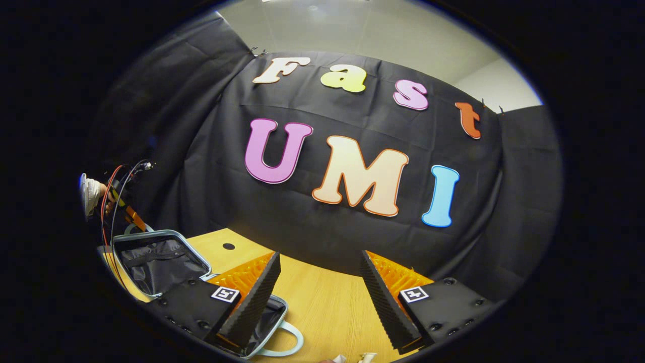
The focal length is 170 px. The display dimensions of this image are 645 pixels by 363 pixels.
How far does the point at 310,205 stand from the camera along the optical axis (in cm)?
67.6

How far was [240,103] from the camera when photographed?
0.739 m

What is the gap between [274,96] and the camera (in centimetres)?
71.7

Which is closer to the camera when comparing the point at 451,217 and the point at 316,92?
the point at 451,217

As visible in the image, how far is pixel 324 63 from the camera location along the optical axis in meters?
0.739

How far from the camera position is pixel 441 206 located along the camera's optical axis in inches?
23.87

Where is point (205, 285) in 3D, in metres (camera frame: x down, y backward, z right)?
(0.068, -0.060, -0.071)

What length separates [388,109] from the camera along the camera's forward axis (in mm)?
686

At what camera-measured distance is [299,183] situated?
679mm

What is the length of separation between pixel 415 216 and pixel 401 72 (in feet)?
3.238

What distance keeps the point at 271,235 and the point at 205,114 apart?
0.884 metres

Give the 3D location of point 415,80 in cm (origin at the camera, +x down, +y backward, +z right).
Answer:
(-75.2, -68.0, 59.0)

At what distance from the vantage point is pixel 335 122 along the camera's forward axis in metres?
0.680

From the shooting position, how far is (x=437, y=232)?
0.594 m

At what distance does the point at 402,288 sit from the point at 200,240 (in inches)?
30.89

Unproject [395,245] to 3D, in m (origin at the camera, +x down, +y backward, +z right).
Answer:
(0.299, -0.620, 0.325)

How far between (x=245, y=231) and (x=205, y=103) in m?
0.888

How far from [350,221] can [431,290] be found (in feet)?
1.997

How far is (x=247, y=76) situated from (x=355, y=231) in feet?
4.022

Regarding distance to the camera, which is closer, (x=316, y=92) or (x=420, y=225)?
(x=420, y=225)
